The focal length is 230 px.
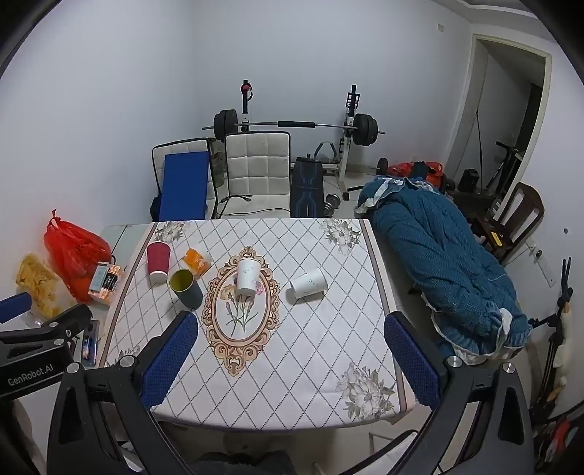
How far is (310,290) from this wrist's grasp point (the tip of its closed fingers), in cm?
46.4

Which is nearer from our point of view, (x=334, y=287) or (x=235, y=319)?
(x=235, y=319)

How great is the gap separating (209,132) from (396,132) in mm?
2032

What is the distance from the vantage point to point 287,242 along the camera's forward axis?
0.75m

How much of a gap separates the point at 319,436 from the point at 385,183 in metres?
1.81

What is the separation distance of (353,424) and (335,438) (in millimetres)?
712

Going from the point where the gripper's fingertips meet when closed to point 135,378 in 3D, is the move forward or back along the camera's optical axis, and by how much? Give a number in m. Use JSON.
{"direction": "back", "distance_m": 0.072}

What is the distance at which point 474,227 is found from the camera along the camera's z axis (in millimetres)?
1521

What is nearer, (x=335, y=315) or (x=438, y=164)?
(x=335, y=315)

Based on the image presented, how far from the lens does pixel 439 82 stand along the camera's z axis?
1527 mm

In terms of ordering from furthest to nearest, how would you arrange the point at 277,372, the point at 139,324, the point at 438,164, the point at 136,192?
1. the point at 438,164
2. the point at 136,192
3. the point at 139,324
4. the point at 277,372

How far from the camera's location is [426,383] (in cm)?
6.3

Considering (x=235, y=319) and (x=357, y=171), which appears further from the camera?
(x=357, y=171)

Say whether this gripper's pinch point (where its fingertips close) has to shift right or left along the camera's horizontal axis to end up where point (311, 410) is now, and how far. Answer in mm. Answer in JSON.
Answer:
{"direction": "right", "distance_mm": 47}

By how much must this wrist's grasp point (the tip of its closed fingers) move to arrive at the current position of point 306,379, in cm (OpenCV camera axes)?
(3.6, 27.0, 33.3)

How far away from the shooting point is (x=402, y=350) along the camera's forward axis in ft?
0.29

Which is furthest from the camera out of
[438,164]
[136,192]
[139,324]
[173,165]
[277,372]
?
[438,164]

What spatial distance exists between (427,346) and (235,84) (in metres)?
2.31

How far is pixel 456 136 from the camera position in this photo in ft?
6.52

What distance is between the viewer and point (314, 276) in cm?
58.7

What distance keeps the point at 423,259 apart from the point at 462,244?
0.39 meters

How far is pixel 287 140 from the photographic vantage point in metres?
1.21

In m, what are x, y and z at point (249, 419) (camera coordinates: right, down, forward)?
(-0.090, 0.382, 0.390)

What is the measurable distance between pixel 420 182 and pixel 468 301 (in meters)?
1.38

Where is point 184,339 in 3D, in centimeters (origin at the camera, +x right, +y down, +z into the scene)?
(-5.1, 4.4, 9.5)

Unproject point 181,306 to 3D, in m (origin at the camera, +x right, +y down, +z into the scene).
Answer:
(-0.311, 0.165, 0.576)

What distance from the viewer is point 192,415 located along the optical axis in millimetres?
380
